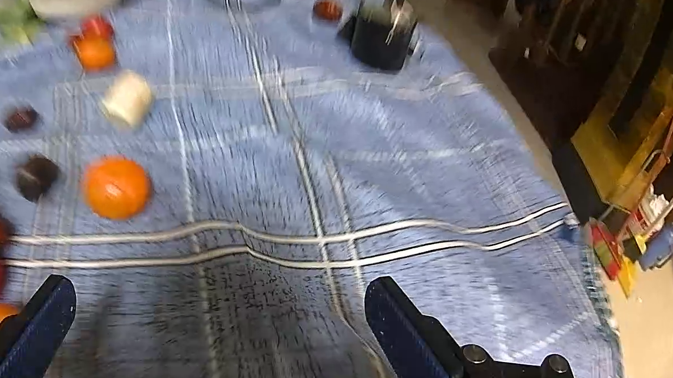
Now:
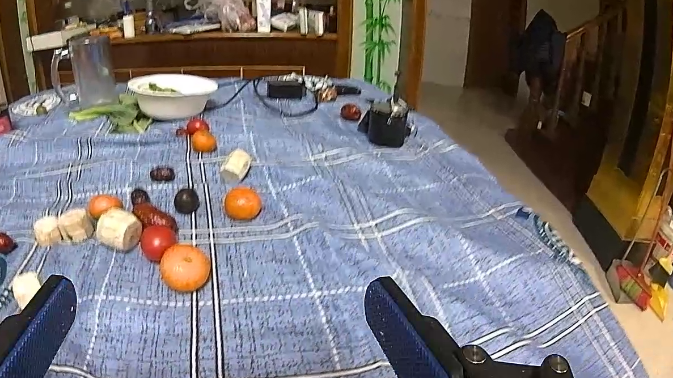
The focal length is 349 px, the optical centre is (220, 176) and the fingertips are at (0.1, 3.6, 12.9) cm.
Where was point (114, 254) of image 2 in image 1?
out of view
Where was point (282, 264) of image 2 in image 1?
[169, 335]
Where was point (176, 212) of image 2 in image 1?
[18, 197]
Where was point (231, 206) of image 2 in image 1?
[95, 196]
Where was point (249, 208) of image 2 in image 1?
[124, 202]
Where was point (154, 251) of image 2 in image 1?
out of view
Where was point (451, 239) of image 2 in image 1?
[477, 292]
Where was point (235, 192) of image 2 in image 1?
[100, 172]
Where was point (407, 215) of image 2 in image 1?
[412, 232]
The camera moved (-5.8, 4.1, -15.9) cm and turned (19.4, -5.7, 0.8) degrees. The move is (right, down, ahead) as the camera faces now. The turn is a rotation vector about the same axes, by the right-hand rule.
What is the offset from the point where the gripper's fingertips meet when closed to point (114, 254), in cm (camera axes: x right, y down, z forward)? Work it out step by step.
Match in image 1: out of view, so can't triangulate
Estimated depth ≈ 28.9 cm
Right of the camera ≈ -9.2 cm
Down from the camera ≈ 6.8 cm
Offset = (right, down, depth) - fingertips = (-9.2, 6.8, 28.9) - (0.1, 3.6, 12.9) = (-9.3, 3.2, 16.0) cm
Between the fingers? no
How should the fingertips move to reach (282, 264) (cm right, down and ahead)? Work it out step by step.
Match in image 1: (169, 335)
Lens distortion: significant, but it mostly cancels in the depth
With the camera's turn undone = (169, 335) rotated by (-19.4, 5.7, -0.8) degrees = (200, 509)
Shift in y = 509 - 264 = 245 px
Pixels from centre = 509 - 176 = 333 px
Depth = (focal length × move down - pixels from centre × move ahead) / shift = (349 × 4.1 - 333 × (-15.9)) / 245 = (1430.9 - (-5294.7)) / 245 = 6725.6 / 245 = 27.5 cm
Right of the camera ≈ 5.1 cm
Down from the camera ≈ 7.2 cm
Offset = (right, down, depth) - fingertips = (5.1, 7.2, 27.5) - (0.1, 3.6, 12.9) = (5.0, 3.6, 14.6) cm
Between the fingers? no
